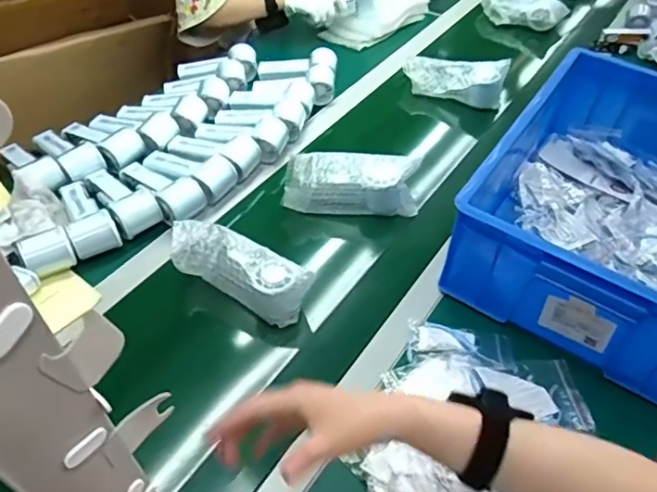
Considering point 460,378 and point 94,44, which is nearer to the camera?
point 460,378

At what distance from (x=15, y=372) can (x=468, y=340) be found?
583mm

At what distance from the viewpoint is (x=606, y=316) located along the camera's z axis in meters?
0.59

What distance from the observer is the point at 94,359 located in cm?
19.5

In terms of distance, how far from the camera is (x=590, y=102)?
88.8 centimetres

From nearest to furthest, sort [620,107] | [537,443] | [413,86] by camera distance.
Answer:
1. [537,443]
2. [620,107]
3. [413,86]

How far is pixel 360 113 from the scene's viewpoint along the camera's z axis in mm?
1212

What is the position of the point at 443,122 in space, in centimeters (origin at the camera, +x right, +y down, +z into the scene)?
(24.0, -25.8, 111.7)

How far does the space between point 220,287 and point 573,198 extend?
554 mm

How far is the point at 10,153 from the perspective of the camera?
869 mm

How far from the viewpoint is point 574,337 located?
0.66 meters

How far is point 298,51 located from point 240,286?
71.0 cm

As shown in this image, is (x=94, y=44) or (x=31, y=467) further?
(x=94, y=44)

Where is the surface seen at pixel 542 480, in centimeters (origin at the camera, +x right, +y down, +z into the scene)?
(15.3, 16.8, 38.6)

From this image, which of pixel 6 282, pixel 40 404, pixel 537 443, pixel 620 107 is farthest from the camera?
pixel 620 107

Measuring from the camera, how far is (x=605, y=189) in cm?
83.3

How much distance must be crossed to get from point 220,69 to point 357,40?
1.078ft

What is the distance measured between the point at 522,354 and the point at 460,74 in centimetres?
57.7

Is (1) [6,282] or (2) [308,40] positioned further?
(2) [308,40]

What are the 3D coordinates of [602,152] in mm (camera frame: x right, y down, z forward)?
(445, -152, 862)

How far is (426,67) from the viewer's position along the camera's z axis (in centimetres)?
105.3

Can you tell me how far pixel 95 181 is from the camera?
2.730ft

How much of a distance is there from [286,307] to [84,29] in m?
0.93
